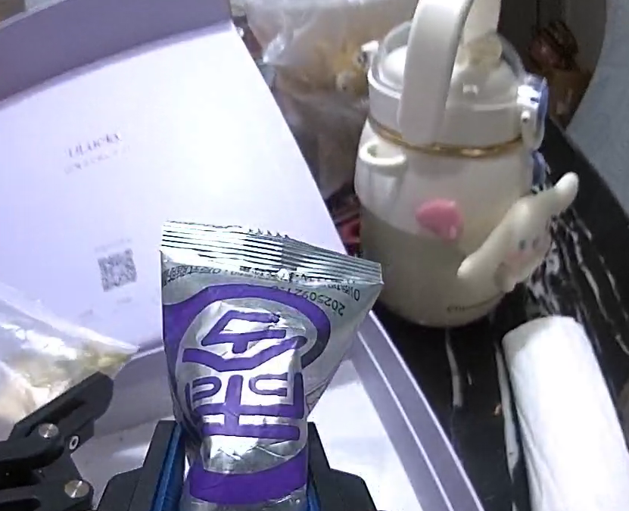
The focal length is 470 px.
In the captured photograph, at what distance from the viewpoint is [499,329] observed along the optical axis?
0.885 feet

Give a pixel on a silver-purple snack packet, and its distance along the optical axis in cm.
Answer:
(247,370), 9.3 cm

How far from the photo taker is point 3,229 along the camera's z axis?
226 millimetres

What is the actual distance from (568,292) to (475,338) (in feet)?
0.282

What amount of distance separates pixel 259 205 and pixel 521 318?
0.176 m

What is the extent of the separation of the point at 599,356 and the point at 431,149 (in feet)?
0.560

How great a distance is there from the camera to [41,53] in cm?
26.7

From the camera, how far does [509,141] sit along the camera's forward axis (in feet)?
0.648

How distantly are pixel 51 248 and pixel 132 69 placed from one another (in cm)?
14.1

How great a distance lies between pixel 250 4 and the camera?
0.976 feet

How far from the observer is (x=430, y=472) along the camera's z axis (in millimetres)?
175

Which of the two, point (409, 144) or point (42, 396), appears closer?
point (42, 396)

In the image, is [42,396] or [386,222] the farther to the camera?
[386,222]

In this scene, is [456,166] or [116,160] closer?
[456,166]

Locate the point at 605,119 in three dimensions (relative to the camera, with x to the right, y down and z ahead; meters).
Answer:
(0.481, -0.232, 0.634)

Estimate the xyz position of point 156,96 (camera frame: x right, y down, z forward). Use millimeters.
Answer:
(-96, -103, 272)

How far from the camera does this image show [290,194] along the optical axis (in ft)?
0.800

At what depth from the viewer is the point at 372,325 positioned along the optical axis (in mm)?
213
